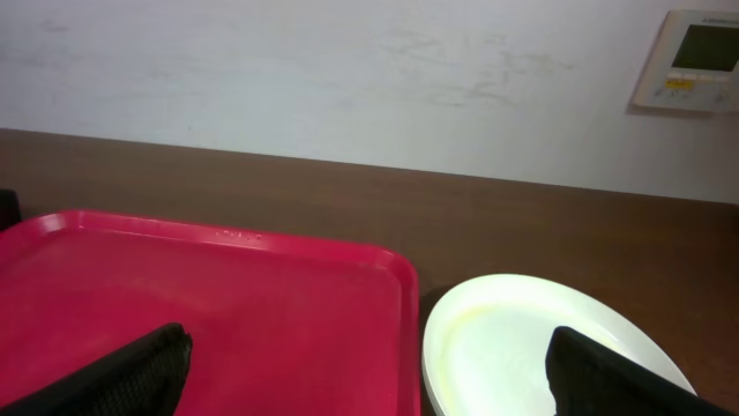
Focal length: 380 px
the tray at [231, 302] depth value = 0.332 m
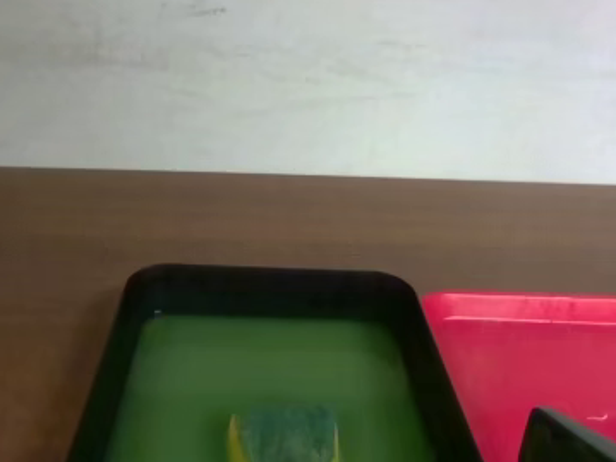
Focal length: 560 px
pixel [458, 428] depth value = 0.290 m
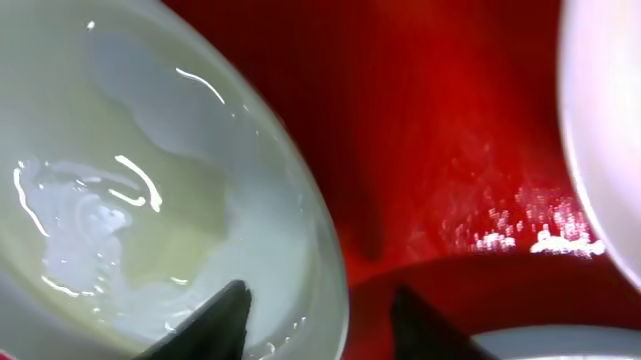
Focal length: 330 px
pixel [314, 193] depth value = 0.097 m
